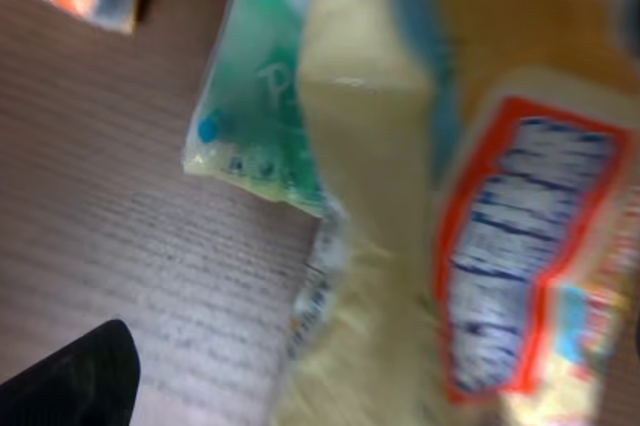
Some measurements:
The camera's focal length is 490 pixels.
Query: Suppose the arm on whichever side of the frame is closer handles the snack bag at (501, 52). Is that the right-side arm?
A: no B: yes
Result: B
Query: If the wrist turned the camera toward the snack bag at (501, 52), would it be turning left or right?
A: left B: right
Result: B
